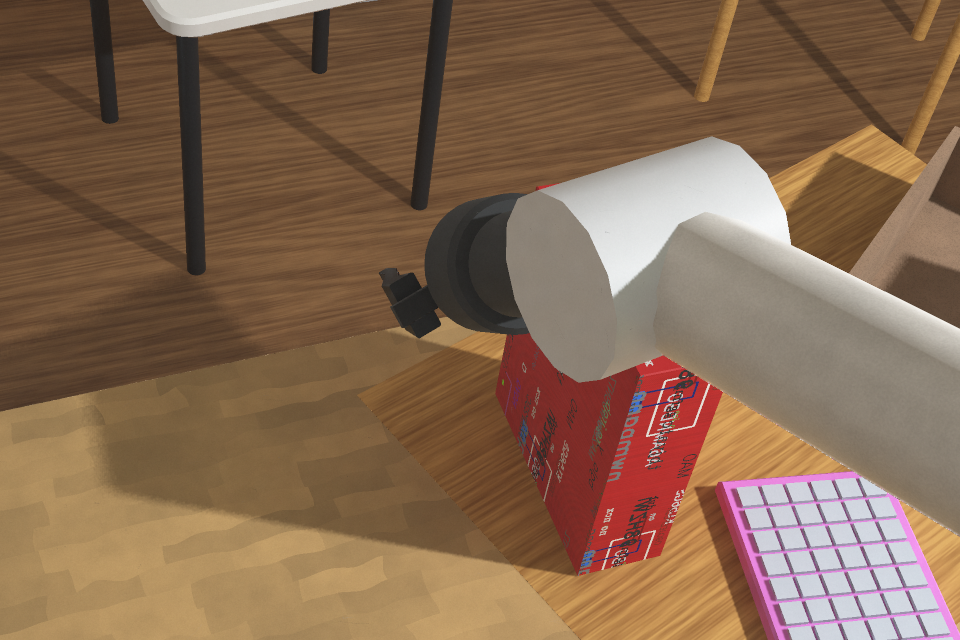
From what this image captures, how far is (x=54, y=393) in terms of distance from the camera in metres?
1.910

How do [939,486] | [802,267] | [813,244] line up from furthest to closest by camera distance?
1. [813,244]
2. [802,267]
3. [939,486]

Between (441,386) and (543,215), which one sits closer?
(543,215)

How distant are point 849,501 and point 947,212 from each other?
0.376 m

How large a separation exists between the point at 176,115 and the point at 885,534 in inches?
64.79

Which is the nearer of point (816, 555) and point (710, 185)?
point (710, 185)

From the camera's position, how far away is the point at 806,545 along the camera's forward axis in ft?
3.182

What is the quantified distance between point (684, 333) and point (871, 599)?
57.6 cm

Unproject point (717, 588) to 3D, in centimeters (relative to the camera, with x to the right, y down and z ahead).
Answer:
(16.2, 18.4, 95.4)

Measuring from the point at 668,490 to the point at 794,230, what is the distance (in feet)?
1.302

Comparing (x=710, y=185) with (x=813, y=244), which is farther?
(x=813, y=244)

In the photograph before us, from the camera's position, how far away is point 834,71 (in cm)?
265.0

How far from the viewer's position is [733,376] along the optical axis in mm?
424

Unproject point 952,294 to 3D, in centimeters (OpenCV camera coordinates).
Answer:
(40.0, -2.2, 118.0)

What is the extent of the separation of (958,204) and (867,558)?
16.84 inches

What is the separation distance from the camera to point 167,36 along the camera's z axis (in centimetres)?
247.8

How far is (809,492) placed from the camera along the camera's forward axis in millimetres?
998

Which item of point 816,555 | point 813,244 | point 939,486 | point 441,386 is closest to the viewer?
point 939,486

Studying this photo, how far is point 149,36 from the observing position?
2.472 metres

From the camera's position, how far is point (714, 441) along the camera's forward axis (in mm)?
1042

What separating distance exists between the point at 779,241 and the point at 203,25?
4.737 feet

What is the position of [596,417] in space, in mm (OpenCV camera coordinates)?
(72, 61, 866)

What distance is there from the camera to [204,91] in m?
2.387
